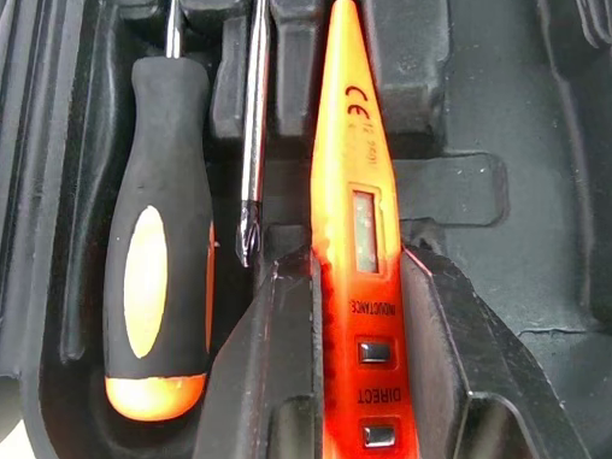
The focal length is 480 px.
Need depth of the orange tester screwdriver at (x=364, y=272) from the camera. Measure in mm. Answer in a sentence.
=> It's 91mm away.
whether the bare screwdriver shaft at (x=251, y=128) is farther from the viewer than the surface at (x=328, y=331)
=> Yes
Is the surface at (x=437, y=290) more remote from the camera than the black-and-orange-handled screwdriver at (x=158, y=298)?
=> No
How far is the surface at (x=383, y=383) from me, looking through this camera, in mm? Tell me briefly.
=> Looks like 85mm.
